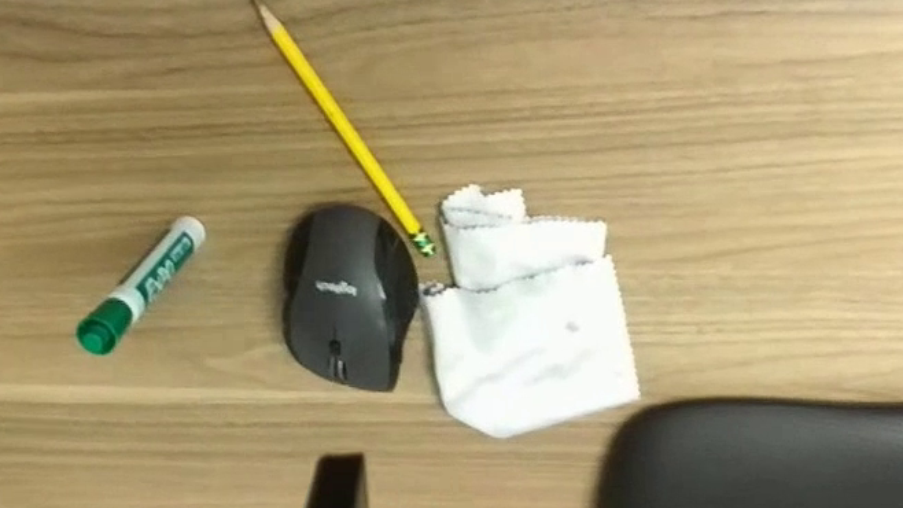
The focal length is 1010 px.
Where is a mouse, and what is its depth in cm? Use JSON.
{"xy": [338, 302], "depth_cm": 49.0}
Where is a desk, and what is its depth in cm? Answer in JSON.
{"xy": [821, 194], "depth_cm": 46.9}
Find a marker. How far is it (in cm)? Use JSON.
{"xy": [142, 286], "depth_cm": 45.7}
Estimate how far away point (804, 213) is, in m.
0.474
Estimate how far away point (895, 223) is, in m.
0.470
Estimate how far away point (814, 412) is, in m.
0.512
